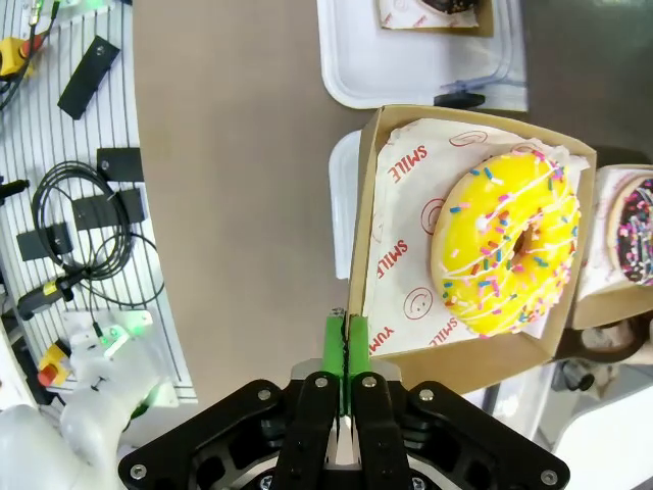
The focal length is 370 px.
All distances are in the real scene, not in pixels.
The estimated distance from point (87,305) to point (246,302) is 0.407m.
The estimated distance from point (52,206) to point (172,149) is 0.375m.
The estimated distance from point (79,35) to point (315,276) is 0.622m.
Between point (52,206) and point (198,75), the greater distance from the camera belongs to point (52,206).
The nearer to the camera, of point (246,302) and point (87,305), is point (246,302).
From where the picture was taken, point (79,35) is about 0.485m away.
